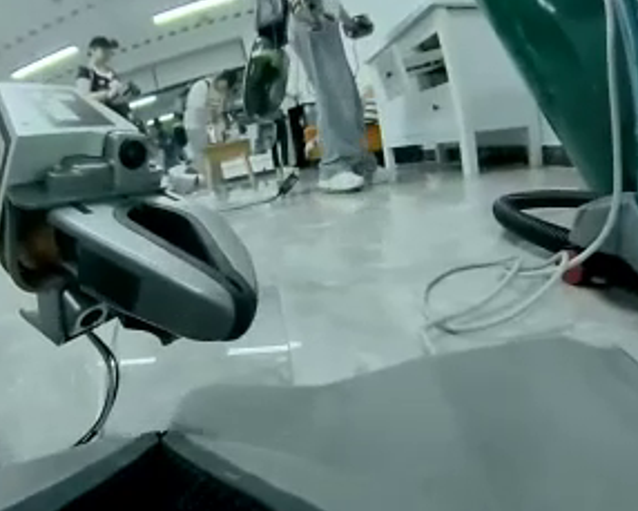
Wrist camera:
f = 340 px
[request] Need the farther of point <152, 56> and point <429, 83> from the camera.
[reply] point <152, 56>
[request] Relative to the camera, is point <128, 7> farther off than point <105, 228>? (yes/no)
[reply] yes
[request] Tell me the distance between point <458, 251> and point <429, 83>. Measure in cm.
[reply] ~145 cm
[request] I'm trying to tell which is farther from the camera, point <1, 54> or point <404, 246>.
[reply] point <1, 54>
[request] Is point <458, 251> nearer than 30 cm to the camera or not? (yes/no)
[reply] no
